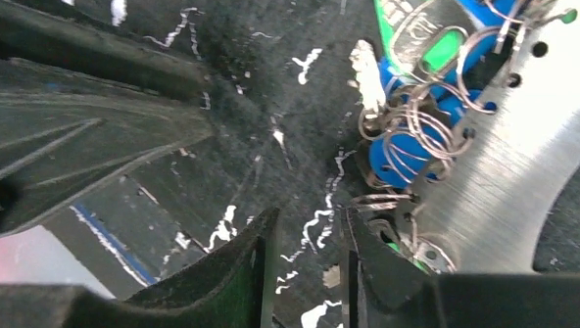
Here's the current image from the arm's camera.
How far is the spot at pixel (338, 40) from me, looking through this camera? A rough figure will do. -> Approximately 6 in.
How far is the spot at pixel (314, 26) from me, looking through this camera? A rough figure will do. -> Approximately 6 in.
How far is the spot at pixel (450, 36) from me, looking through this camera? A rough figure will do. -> Approximately 5 in.
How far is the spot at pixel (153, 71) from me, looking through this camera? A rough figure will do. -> Approximately 6 in.
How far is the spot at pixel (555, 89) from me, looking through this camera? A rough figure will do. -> Approximately 4 in.
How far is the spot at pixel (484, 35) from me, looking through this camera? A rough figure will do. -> Approximately 4 in.
